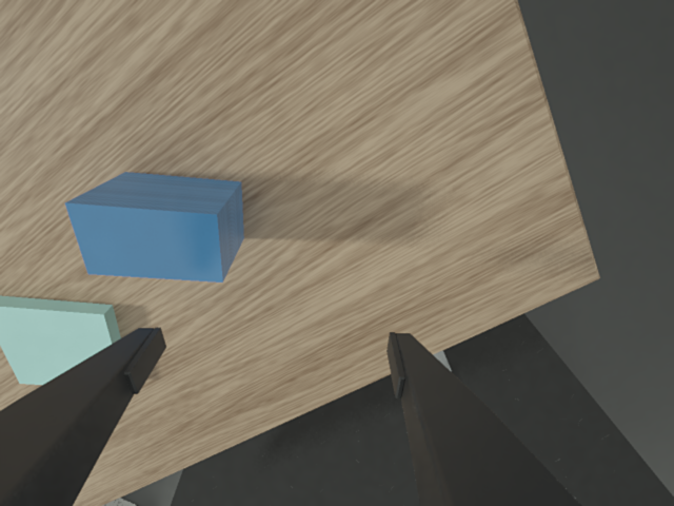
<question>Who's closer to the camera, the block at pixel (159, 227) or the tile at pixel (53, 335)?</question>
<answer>block</answer>
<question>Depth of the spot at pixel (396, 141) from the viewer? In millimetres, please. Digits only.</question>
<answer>148</answer>
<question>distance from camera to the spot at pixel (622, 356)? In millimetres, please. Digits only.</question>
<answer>1129</answer>
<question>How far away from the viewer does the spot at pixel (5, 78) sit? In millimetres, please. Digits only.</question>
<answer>131</answer>
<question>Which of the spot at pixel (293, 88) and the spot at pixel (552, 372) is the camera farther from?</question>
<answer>spot at pixel (552, 372)</answer>
